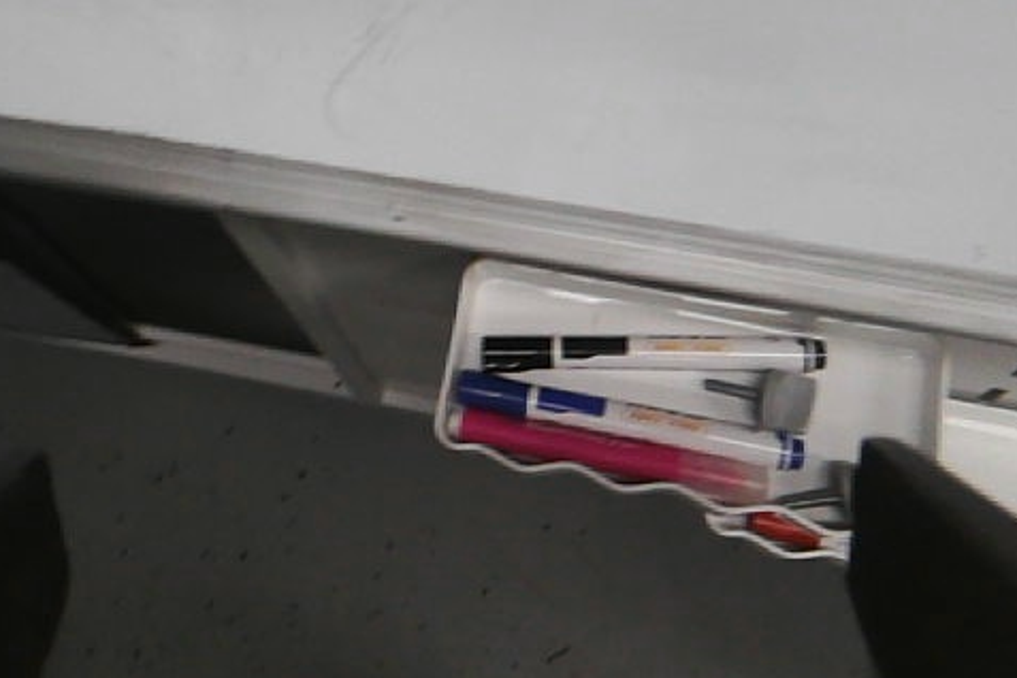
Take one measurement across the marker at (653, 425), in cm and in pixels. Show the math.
Real size ~ 14.5 cm
Edge pixels: (456, 388), (805, 455)
Size in pixels = sqrt((805 - 456)**2 + (455 - 388)**2) = 355 px
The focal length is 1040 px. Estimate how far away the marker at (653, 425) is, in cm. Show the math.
Distance = focal length * real size / size in pixels = 1040 * 14.5 / 355 = 42.5 cm
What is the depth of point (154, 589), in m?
1.103
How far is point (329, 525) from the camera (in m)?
1.106
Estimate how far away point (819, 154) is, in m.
0.278
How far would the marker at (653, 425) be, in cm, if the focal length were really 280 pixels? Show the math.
Distance = focal length * real size / size in pixels = 280 * 14.5 / 355 = 11.4 cm
